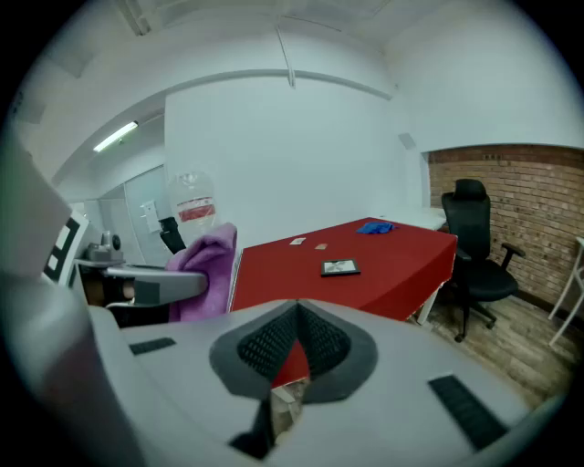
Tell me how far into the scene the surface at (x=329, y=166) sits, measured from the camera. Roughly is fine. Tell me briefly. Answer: Roughly 110 centimetres.
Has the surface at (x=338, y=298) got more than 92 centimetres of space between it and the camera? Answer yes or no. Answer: no
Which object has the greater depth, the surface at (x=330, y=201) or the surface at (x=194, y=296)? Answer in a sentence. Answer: The farther one is the surface at (x=330, y=201).
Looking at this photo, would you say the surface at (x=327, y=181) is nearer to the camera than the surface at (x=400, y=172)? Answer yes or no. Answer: yes
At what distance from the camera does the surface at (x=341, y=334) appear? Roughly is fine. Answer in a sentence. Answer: I'd estimate 6 centimetres.
